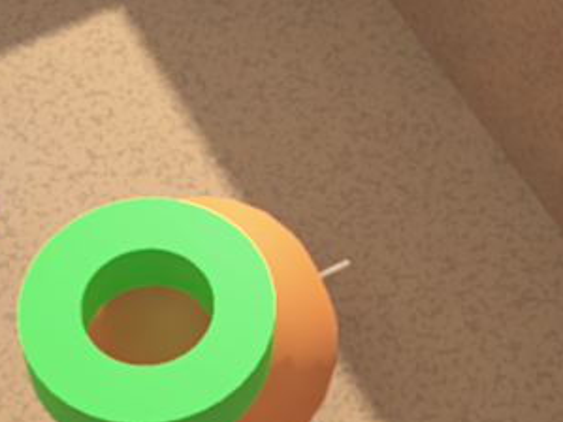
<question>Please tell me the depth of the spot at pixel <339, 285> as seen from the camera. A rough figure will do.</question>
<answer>53 centimeters</answer>
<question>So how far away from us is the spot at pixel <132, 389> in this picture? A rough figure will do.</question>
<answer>41 centimeters</answer>
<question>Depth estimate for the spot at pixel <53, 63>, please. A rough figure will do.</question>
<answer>59 centimeters</answer>
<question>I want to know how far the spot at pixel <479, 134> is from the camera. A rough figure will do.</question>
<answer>56 centimeters</answer>
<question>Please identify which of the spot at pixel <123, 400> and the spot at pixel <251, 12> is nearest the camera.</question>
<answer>The spot at pixel <123, 400></answer>
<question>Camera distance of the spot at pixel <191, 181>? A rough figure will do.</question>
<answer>56 centimeters</answer>
